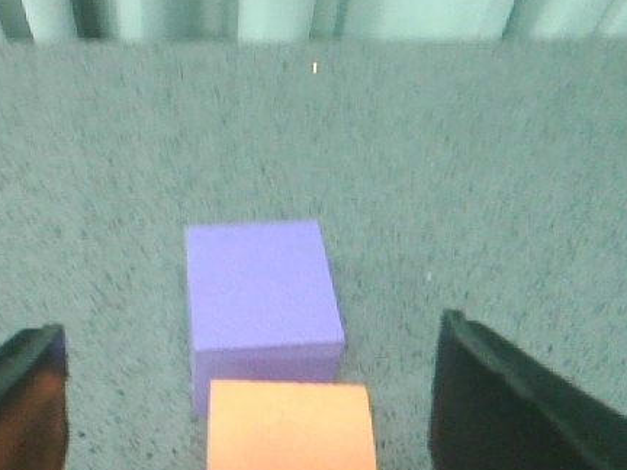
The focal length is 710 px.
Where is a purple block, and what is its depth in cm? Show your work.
Position in the image: (264, 316)
Opposite edges: (190, 321), (338, 314)
Size in the image = sqrt((338 - 190)^2 + (321 - 314)^2) = 148 px
Actual size ≈ 5.9 cm
Depth = focal length * actual size / size in the image = 710 * 5.9 / 148 = 28.3 cm
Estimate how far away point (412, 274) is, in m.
0.374
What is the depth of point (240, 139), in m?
0.435
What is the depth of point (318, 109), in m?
0.457
